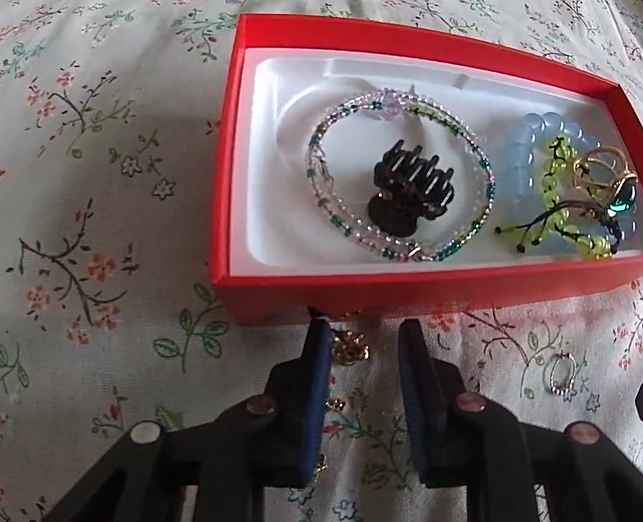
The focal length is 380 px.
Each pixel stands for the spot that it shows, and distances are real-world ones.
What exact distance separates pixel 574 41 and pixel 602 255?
0.951 feet

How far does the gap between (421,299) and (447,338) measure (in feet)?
0.127

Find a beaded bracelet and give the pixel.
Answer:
(477,150)

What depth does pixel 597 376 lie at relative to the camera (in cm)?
13.9

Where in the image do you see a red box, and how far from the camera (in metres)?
(316, 295), 0.093 metres

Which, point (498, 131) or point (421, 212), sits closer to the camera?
point (421, 212)

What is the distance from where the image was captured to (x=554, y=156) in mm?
124

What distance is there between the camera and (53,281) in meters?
0.121

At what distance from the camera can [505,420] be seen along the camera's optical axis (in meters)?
0.070

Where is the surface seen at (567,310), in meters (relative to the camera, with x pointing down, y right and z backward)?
(0.024, 0.110, -0.145)

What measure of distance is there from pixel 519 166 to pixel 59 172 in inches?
7.30

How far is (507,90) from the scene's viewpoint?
5.22 inches

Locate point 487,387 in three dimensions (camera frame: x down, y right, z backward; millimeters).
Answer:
(49, 61, -129)

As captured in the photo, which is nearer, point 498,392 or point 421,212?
point 421,212

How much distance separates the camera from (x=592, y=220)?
0.107m

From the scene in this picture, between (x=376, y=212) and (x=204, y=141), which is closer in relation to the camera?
(x=376, y=212)

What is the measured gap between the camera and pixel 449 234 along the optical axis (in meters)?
0.112

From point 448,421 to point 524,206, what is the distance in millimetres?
78

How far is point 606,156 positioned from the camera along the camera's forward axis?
129 mm
